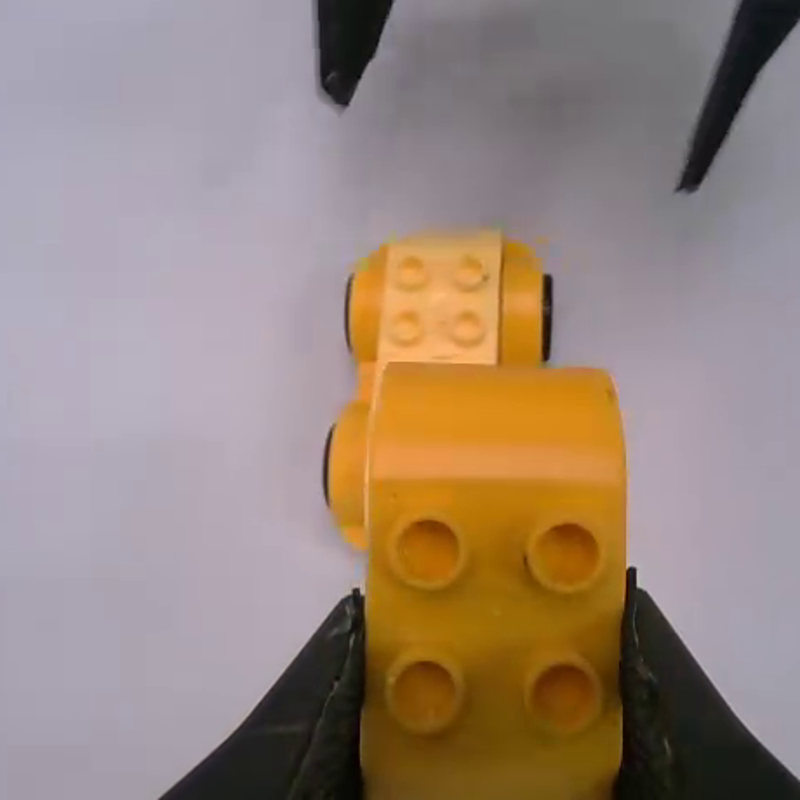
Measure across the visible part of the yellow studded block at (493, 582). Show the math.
True size ≈ 3.1 cm
Edges: (368, 581), (623, 585)
Apparent size = √((623 - 368)² + (585 - 581)²) = 255 px
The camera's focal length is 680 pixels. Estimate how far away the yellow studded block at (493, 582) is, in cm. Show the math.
Depth = focal length · true size / apparent size = 680 · 3.1 / 255 = 8.3 cm
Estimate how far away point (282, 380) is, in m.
0.220
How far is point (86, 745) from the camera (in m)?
0.186
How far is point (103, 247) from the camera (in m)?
0.242
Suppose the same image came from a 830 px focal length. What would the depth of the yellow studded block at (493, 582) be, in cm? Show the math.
Depth = focal length · true size / apparent size = 830 · 3.1 / 255 = 10.1 cm
